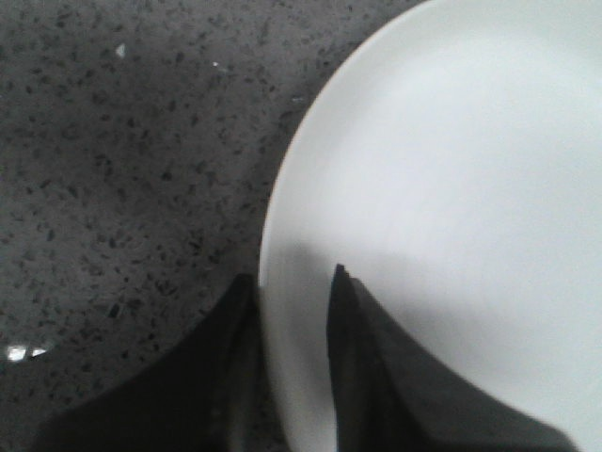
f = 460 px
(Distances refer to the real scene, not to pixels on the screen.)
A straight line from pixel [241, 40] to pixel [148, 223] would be six centimetres long.
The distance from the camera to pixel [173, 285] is thirteen centimetres.
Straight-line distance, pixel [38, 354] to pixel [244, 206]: six centimetres.
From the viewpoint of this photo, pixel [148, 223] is thirteen centimetres away.
